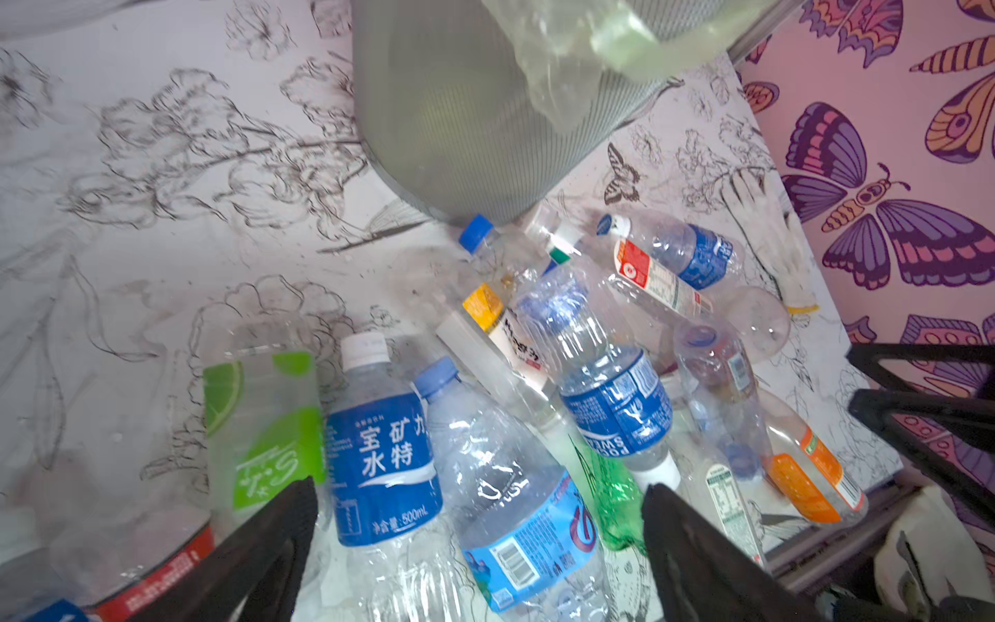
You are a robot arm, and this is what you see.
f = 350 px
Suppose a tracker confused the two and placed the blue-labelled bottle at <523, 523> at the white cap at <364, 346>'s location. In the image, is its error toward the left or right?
left
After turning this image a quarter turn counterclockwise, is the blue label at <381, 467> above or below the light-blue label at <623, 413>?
below
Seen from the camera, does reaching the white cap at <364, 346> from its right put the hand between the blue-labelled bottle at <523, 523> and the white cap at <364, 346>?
yes
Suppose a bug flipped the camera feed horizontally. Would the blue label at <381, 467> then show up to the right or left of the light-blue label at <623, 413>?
right
